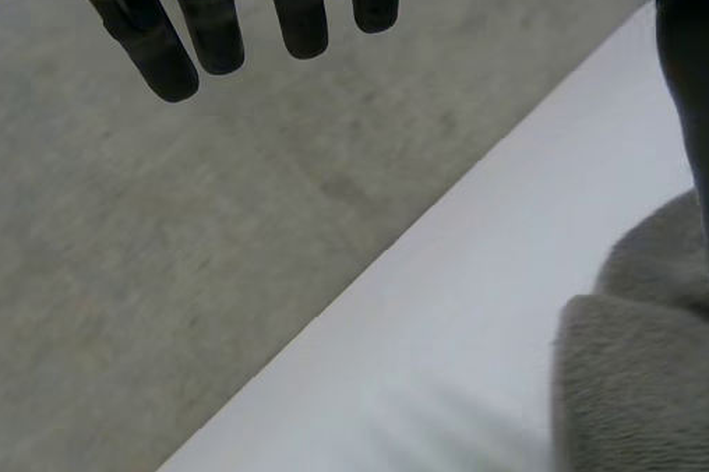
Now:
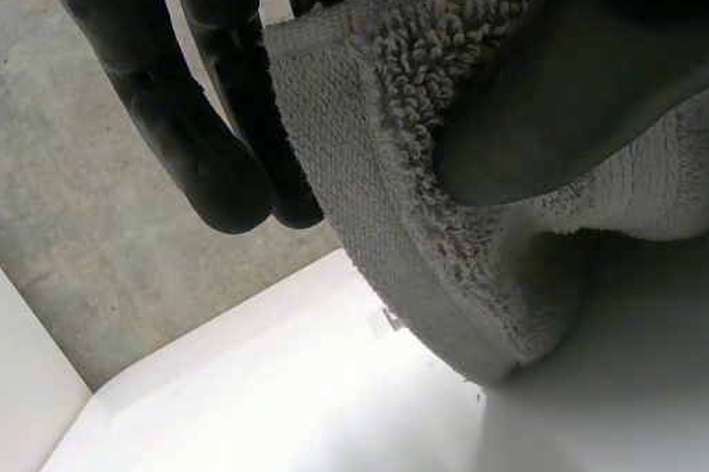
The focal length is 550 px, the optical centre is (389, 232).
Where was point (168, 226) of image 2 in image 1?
[42, 434]
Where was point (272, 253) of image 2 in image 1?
[163, 424]
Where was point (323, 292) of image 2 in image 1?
[222, 470]
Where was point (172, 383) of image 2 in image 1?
out of view
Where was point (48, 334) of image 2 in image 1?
out of view
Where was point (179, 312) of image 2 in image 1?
out of view
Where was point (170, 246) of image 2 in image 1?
[50, 453]
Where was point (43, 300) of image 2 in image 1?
out of view
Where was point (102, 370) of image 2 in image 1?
out of view
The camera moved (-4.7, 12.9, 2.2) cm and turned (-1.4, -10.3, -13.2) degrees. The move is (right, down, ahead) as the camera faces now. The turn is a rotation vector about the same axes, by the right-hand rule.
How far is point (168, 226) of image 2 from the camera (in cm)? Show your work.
Match in image 1: (42, 434)
Lens distortion: small
Corrected for the turn = (42, 434) rotated by (1.4, 10.3, 13.2) degrees = (138, 336)
Disparity in y = 336 - 226 = 110 px
Pixels from centre = 336 - 232 = 104 px
Depth = (focal length * move down - pixels from centre * move ahead) / disparity = (550 * 12.9 - 104 * 2.2) / 110 = (7095 - 228.8) / 110 = 6866.2 / 110 = 62.4 cm
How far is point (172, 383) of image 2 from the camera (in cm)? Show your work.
Match in image 1: out of view, so can't triangulate
Depth ≈ 50.8 cm
